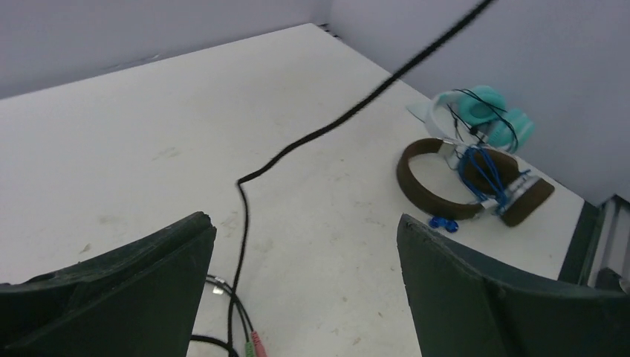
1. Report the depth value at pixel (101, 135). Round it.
0.44 meters
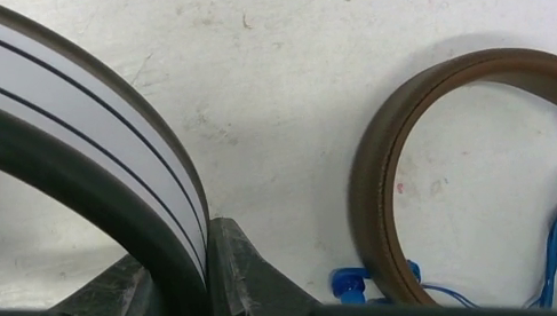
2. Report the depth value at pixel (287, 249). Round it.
0.26 meters
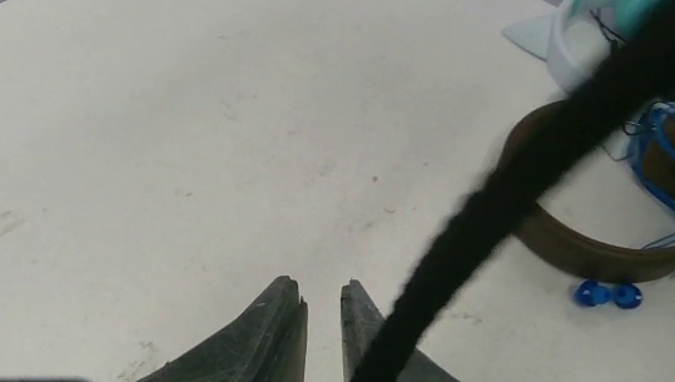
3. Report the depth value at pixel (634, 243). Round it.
0.38 meters
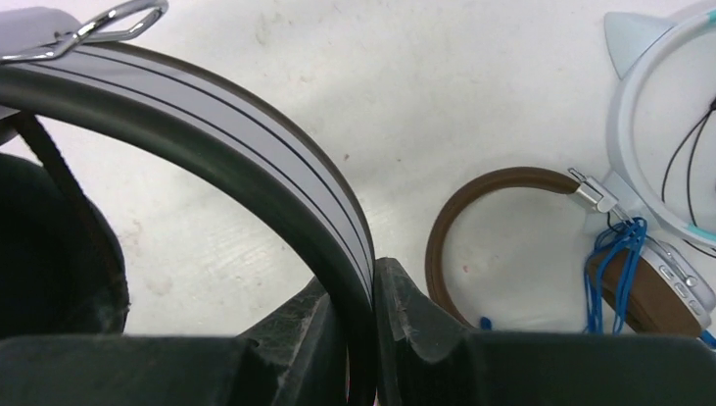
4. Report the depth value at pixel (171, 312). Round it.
0.37 meters
